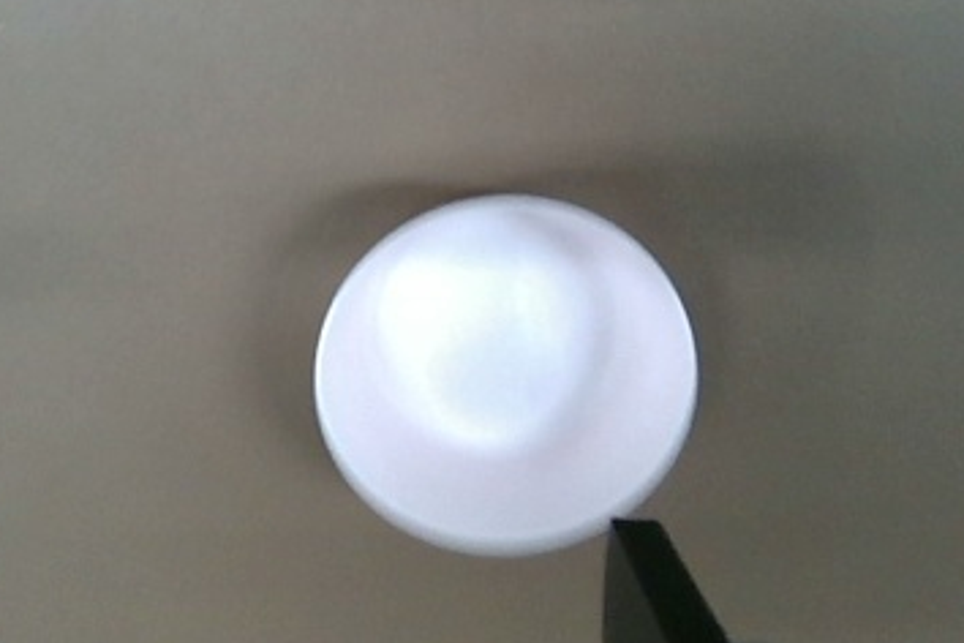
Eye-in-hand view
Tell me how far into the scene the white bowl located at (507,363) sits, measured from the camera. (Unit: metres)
0.372

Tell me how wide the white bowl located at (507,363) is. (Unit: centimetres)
12.1

